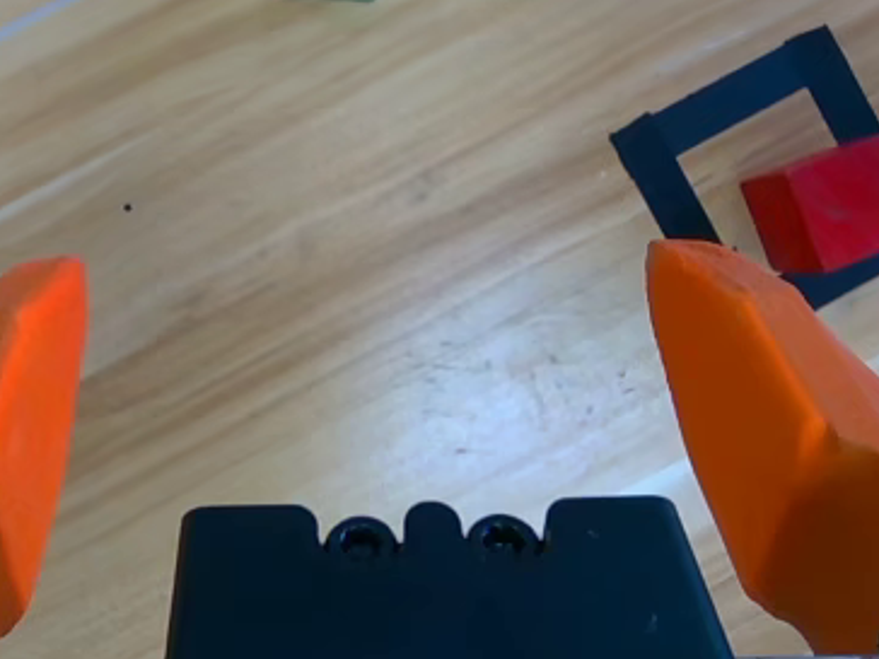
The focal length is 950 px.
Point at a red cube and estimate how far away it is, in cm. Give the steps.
Location: (839, 206)
Opposite edges: (812, 155), (853, 261)
Size in the image = √((853 − 812)² + (261 − 155)²) = 114 px
True size ≈ 4.2 cm
Depth = focal length × true size / size in the image = 950 × 4.2 / 114 = 35.0 cm
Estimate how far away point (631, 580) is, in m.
0.073
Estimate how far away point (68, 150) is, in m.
0.392
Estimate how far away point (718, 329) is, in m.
0.112
